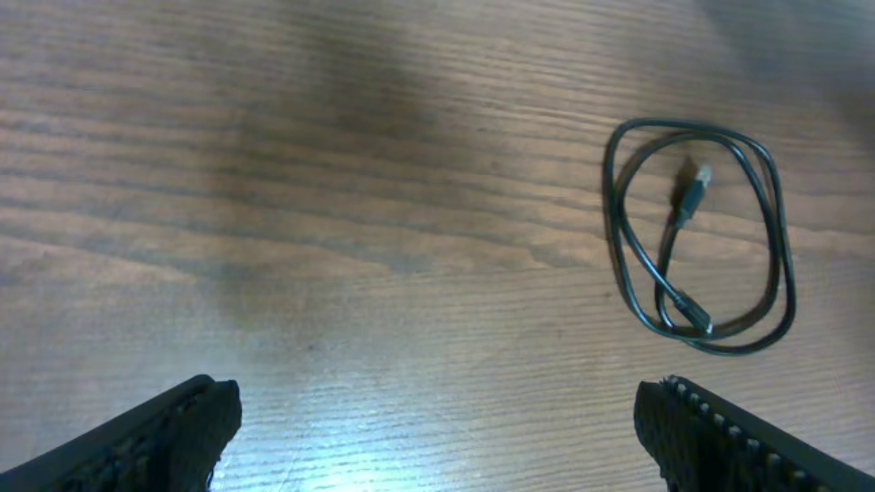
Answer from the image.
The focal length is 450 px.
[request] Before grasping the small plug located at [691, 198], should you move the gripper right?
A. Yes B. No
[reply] A. Yes
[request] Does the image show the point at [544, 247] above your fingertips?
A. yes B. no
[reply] A. yes
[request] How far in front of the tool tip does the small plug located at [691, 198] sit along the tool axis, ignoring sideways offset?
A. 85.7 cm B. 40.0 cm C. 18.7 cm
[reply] C. 18.7 cm
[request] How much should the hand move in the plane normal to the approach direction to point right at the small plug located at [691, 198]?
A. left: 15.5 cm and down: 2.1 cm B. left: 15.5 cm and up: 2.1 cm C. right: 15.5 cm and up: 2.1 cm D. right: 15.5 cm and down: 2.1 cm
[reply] D. right: 15.5 cm and down: 2.1 cm
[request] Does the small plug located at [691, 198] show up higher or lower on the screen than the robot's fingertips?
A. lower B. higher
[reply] B. higher
